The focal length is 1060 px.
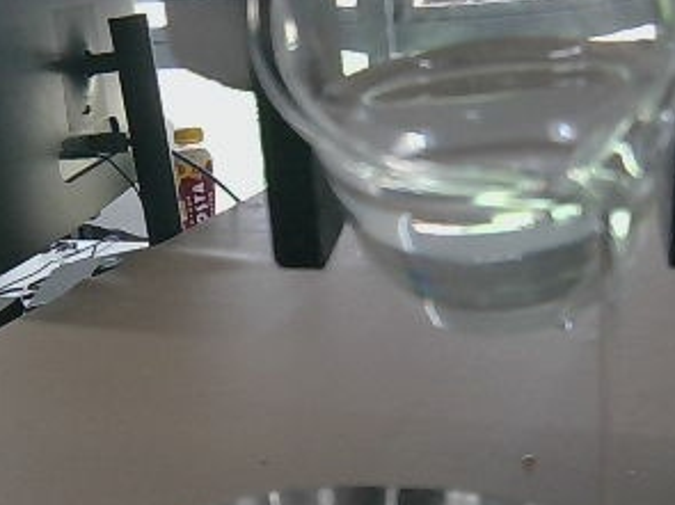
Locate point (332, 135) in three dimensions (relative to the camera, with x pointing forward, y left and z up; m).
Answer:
(0.149, 0.001, 0.016)

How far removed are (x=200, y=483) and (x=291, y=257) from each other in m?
0.43

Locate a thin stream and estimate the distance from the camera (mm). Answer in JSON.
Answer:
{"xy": [605, 481], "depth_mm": 553}

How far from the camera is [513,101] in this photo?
0.459 feet

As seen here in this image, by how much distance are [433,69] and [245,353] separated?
25.87 inches

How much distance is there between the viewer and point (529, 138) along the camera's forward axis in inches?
5.55

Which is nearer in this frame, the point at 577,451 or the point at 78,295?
the point at 577,451

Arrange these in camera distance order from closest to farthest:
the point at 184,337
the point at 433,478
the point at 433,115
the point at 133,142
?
the point at 433,115, the point at 433,478, the point at 184,337, the point at 133,142

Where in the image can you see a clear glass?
(490, 46)

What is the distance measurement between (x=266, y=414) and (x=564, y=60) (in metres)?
0.55

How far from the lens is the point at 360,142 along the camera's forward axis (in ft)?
0.48

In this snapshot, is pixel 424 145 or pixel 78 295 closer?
pixel 424 145

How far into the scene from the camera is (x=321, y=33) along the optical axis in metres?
0.14

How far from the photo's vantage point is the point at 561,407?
64.5 cm

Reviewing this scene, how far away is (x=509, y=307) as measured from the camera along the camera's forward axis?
0.543 ft

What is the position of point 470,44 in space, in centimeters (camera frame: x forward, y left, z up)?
(13.9, -1.7, 2.6)

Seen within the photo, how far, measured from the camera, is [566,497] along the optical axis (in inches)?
21.27

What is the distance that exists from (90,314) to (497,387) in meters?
0.40

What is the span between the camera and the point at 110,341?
837mm
